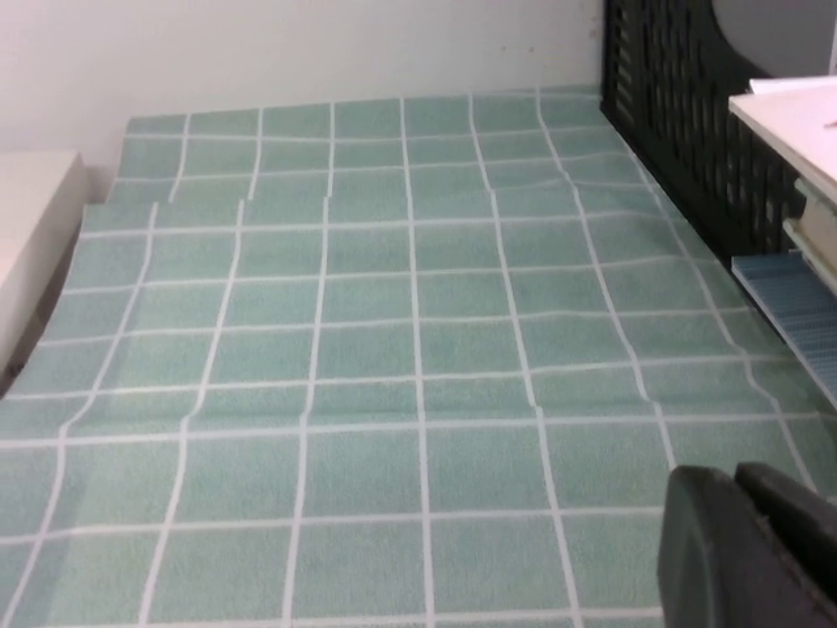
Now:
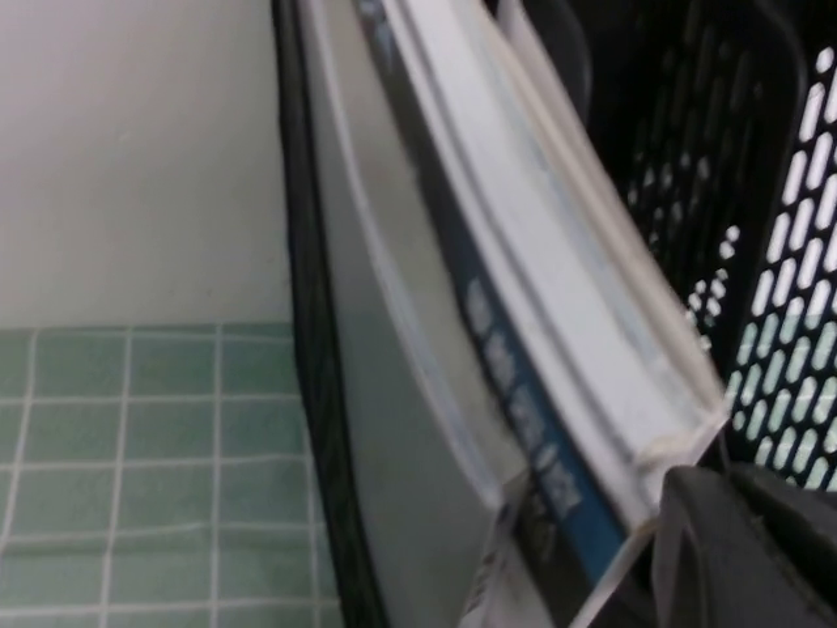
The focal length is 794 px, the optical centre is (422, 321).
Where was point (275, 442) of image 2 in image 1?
[601, 148]
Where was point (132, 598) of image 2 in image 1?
[518, 215]
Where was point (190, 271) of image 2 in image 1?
[514, 30]
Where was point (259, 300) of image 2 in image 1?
[567, 61]
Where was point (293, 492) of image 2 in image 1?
[626, 169]
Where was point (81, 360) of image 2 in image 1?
[435, 116]
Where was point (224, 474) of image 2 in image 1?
[564, 164]
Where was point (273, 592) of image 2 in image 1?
[630, 210]
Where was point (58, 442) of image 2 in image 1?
[432, 155]
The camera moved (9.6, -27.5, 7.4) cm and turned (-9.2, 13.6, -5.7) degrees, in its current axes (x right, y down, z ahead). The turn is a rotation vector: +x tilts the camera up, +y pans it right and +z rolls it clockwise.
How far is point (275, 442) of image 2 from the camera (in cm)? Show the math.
Match in image 1: (601, 148)
Lens distortion: small
Without the rotation = (601, 148) rotated by (9.2, -13.6, 5.7) degrees = (436, 25)
Parallax in y = 25 - 442 = -417 px
Pixels from centre = 25 - 321 = -296 px
Depth = (focal length * move down - pixels from centre * move ahead) / parallax = (794 * (-27.5) - (-296) * 7.4) / (-417) = (-21835 - (-2190.4)) / (-417) = -19644.6 / (-417) = 47.1 cm
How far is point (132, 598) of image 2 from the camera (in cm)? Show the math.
Match in image 1: (518, 215)
Lens distortion: small
Without the rotation = (518, 215) rotated by (9.2, -13.6, 5.7) degrees = (346, 82)
Parallax in y = 82 - 598 = -516 px
Pixels from centre = 82 - 321 = -239 px
Depth = (focal length * move down - pixels from centre * move ahead) / parallax = (794 * (-27.5) - (-239) * 7.4) / (-516) = (-21835 - (-1768.6)) / (-516) = -20066.4 / (-516) = 38.9 cm
